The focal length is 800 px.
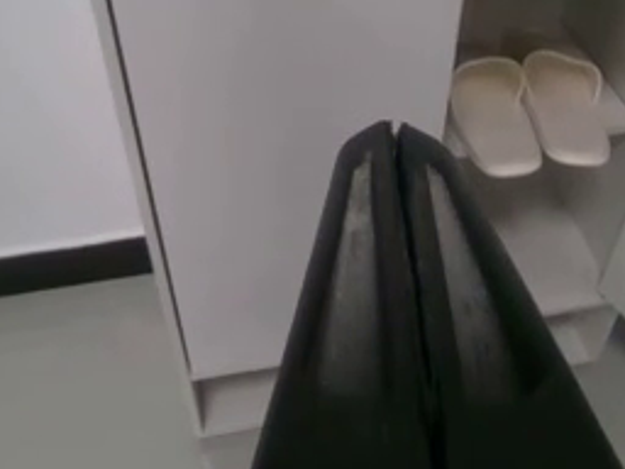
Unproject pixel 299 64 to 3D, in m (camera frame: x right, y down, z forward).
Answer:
(-0.009, -0.108, 0.502)

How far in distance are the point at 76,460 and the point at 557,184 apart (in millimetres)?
605

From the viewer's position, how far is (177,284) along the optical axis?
633 mm

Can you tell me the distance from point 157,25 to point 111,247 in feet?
1.767

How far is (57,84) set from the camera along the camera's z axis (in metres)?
0.777

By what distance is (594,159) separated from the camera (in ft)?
2.196

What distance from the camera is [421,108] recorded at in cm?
55.8

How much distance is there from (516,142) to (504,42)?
0.145 metres

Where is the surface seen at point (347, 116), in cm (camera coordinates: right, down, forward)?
(2.4, -8.2, 54.6)

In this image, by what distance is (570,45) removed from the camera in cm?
74.1

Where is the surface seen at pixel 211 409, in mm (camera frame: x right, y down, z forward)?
(-107, 183, 854)

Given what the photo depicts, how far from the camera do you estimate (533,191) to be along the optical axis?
3.006 ft

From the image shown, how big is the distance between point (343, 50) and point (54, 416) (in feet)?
1.879

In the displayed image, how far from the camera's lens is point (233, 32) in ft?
1.548

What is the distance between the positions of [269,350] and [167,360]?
8.75 inches

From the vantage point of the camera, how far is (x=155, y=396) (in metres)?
0.896

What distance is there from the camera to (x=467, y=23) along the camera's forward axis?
0.786 m
